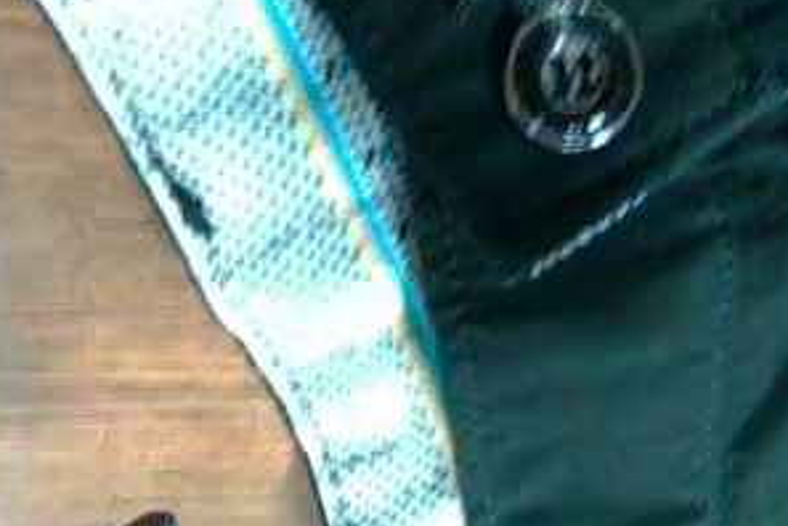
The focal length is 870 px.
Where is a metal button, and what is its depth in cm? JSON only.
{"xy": [574, 65], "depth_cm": 10.1}
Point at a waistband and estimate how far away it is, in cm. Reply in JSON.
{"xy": [295, 227], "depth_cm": 10.3}
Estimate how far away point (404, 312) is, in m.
0.11
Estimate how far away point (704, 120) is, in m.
0.11
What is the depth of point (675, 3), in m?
0.10
